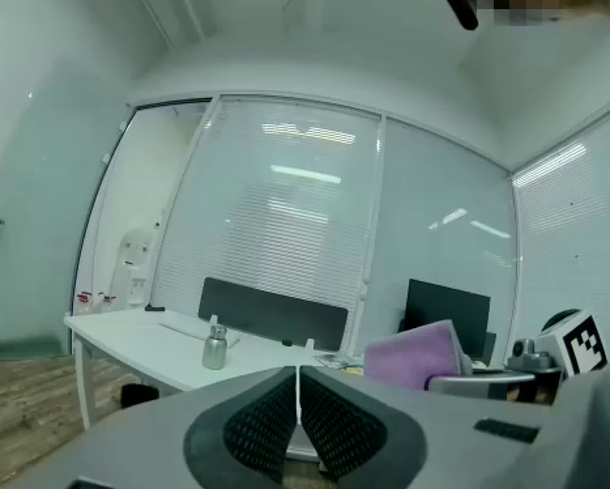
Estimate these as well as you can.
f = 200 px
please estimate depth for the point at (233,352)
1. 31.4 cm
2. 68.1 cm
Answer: 2
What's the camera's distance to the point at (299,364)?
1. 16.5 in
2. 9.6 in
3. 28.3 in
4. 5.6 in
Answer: 3
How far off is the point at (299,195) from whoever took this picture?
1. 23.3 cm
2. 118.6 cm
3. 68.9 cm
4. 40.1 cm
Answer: 2
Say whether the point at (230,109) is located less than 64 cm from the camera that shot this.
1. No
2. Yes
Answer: 1
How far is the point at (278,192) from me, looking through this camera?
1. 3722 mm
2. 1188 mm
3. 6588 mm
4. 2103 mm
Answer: 2
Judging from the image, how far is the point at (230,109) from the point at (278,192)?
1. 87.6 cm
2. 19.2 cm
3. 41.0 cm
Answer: 1
